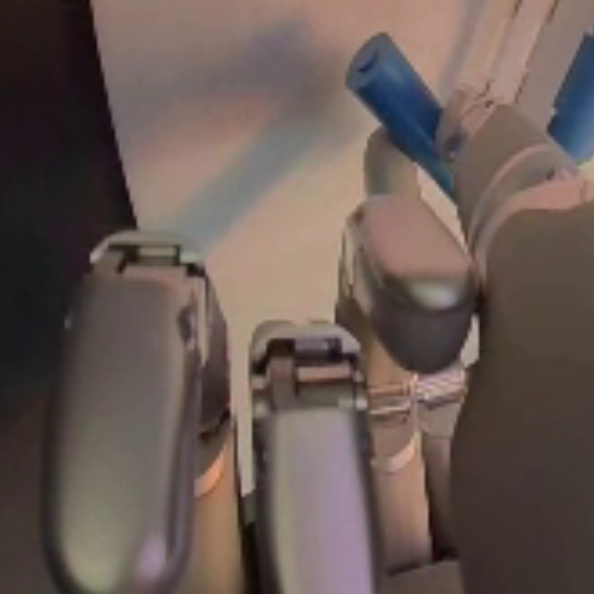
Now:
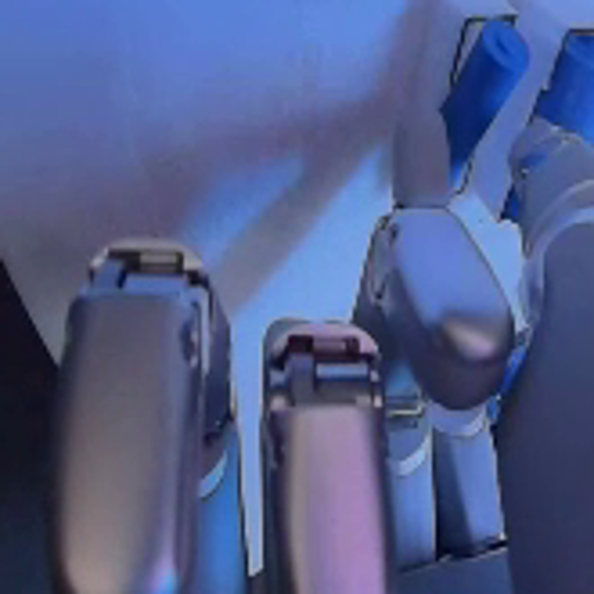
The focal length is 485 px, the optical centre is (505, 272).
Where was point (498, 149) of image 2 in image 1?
[548, 85]
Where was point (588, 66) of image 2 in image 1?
out of view
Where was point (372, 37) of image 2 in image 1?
out of view
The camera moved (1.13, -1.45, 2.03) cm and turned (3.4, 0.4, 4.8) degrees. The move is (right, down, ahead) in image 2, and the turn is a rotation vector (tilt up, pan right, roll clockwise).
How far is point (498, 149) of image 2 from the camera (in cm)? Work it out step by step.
Match in image 1: (548, 85)
Lens distortion: too large to triangulate
Depth ≈ 15.5 cm
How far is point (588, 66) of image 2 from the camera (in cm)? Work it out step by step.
Match in image 1: out of view, so can't triangulate
Depth ≈ 13.7 cm
